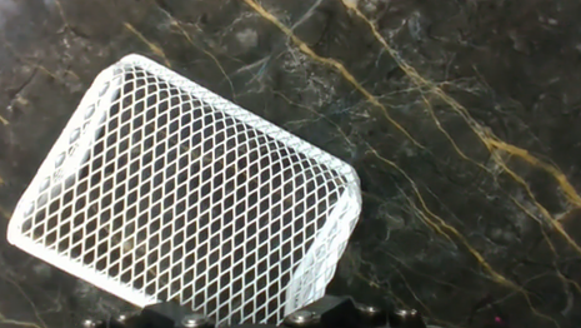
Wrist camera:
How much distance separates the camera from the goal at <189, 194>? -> 24.4 cm.
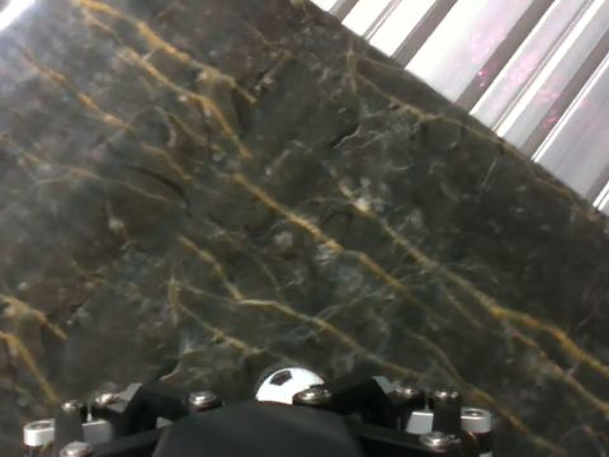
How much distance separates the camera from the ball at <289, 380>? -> 27.0 cm.
